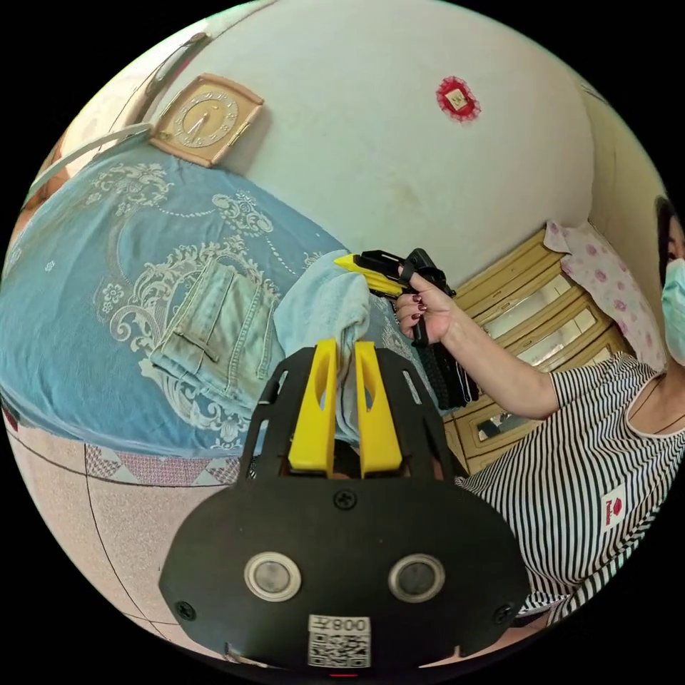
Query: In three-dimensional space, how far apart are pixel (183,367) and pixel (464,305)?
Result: 282.2 centimeters.
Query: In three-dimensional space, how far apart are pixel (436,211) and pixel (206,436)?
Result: 207.2 centimeters.
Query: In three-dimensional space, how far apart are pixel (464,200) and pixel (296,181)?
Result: 145.1 centimeters.
